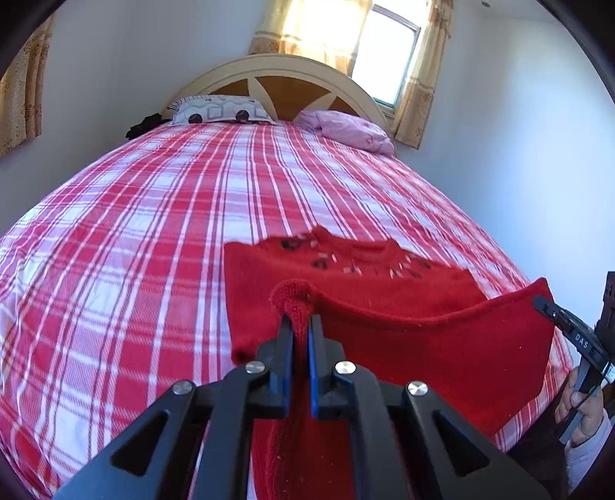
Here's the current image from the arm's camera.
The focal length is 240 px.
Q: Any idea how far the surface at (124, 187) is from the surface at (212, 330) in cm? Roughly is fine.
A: Straight line: 41 centimeters.
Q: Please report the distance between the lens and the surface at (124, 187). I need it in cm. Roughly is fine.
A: About 38 centimeters.
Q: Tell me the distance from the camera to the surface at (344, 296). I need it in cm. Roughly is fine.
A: I'd estimate 28 centimeters.
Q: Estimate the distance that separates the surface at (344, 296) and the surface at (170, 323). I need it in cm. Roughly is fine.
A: roughly 20 centimeters
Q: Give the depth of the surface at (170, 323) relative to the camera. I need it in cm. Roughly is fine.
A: The surface at (170, 323) sits about 20 centimeters away.
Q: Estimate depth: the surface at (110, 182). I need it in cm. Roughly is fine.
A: 38 centimeters.
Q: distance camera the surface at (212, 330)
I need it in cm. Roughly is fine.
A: Approximately 21 centimeters.
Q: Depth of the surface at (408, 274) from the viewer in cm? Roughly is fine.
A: About 36 centimeters from the camera.
